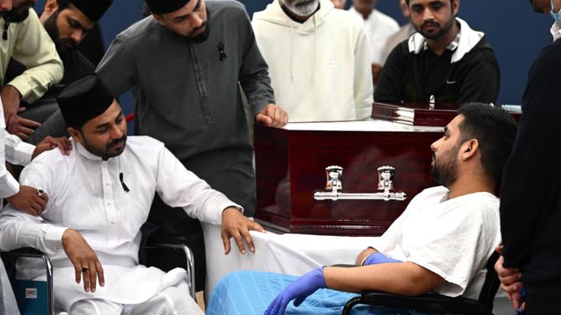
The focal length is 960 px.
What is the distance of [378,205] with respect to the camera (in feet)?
12.2

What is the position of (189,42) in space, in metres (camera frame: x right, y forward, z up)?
(-0.39, 4.09, 0.49)

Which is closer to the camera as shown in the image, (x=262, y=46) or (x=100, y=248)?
(x=100, y=248)

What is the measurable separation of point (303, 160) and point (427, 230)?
866 mm

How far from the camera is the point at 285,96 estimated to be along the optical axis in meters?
4.65

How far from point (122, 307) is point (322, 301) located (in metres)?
0.97

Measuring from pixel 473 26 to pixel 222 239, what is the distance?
16.9 feet

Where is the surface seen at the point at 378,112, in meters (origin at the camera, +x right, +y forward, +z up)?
(0.42, 4.13, 0.19)

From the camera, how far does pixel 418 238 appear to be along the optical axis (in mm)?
2952

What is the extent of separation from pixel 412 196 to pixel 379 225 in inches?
6.8

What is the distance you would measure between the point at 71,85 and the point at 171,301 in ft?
3.13

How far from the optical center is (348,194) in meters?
3.70

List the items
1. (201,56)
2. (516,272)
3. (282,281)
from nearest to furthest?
(516,272) → (282,281) → (201,56)

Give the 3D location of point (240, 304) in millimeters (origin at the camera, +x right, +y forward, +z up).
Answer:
(-131, 3165, -487)

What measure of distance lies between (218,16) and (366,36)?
0.95m

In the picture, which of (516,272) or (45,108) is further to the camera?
(45,108)

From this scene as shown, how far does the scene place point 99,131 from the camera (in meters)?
3.88

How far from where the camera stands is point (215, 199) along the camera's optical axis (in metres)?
3.89

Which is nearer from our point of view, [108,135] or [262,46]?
[108,135]

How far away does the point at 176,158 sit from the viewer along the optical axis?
4.10 m

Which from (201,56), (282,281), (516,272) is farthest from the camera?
(201,56)

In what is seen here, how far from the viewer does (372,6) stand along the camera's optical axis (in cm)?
879

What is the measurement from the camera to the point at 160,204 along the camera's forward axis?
4.24 meters
